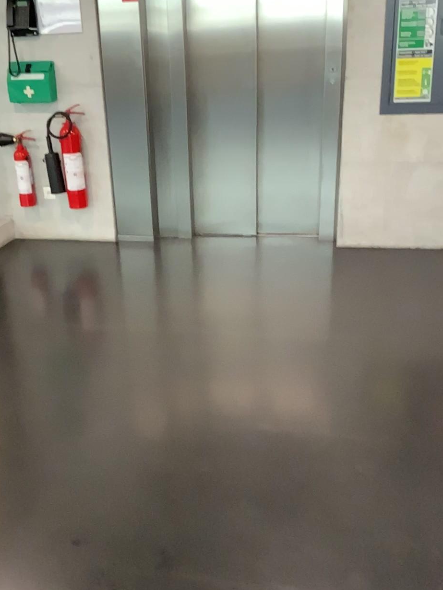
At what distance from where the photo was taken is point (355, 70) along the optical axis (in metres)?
4.81

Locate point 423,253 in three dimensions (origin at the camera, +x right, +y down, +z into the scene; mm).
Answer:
(1292, -261, 5015)

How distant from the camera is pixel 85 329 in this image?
3.96m

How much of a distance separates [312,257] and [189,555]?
3.02 meters

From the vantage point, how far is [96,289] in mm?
4515

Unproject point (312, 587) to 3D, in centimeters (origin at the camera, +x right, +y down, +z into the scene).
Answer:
(26, 83, 214)

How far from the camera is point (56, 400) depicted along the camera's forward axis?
10.6ft

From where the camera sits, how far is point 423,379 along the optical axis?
3.32 metres

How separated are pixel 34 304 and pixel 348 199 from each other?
2.14m

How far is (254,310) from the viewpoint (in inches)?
163

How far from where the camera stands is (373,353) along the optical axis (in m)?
3.58

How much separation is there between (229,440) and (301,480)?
0.37 meters

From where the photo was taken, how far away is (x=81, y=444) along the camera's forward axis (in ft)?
9.52

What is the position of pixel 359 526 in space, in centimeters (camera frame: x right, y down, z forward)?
(43, 73, 239)

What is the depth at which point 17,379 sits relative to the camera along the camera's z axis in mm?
3434
